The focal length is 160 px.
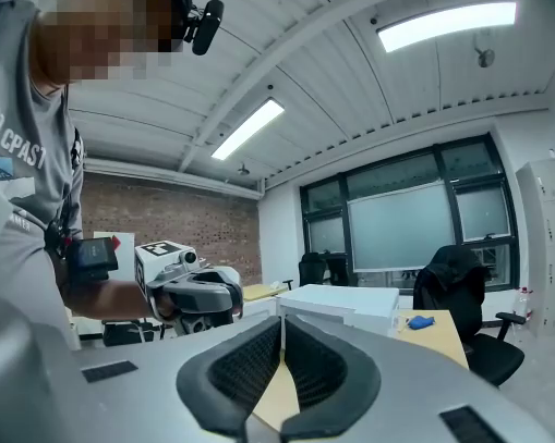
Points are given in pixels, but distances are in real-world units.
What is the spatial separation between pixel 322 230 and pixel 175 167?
3225mm

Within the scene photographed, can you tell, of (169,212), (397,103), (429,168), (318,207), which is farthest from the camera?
(318,207)

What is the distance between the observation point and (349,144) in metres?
2.543

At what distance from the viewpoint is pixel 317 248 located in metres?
3.343

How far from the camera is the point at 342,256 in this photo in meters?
2.863

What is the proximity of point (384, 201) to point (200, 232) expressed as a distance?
11.264ft

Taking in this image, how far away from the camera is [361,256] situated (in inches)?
105.72

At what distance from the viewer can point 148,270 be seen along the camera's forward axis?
175mm

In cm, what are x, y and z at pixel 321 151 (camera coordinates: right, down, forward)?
(79.6, -130.6, 289.8)

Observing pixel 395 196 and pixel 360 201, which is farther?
pixel 360 201

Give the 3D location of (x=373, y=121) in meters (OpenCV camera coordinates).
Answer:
(1.385, -1.507, 2.027)

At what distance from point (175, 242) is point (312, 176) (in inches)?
114.14

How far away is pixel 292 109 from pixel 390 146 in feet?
5.190

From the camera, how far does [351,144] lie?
2515 mm

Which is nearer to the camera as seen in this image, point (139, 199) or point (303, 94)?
point (303, 94)

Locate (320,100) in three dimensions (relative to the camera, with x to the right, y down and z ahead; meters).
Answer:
(0.502, -1.497, 1.758)

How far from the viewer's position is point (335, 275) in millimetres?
2994

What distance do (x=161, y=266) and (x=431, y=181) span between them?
10.795 feet

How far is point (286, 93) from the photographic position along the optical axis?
1.659 m

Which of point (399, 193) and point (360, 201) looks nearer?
point (399, 193)

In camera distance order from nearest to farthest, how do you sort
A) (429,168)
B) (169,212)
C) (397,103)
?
(397,103), (429,168), (169,212)

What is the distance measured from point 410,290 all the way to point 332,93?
3088mm

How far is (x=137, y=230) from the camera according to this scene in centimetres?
229.0
